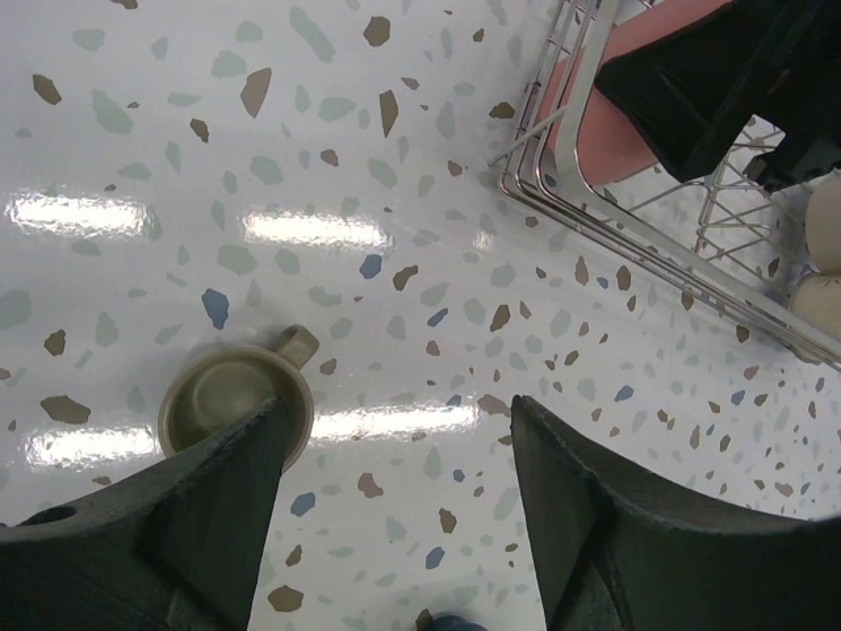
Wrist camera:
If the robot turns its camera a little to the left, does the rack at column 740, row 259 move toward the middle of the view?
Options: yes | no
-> no
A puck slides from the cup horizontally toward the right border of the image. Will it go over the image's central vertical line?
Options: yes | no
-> yes
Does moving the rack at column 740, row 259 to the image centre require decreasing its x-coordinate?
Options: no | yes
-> yes
